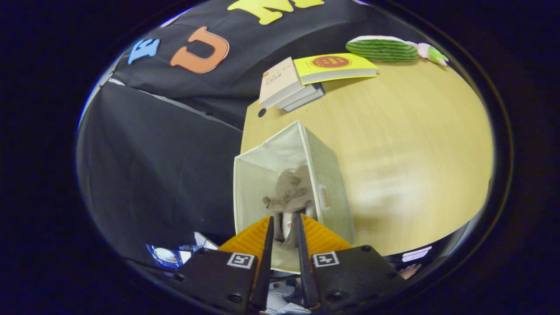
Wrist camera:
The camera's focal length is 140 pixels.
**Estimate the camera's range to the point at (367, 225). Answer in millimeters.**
253

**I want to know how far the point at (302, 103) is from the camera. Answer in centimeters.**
49.2

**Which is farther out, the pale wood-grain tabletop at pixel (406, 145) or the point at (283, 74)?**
point at (283, 74)

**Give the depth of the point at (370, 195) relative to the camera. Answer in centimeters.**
27.4

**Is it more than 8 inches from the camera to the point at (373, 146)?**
Yes.

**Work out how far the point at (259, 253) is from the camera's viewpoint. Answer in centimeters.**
7.7

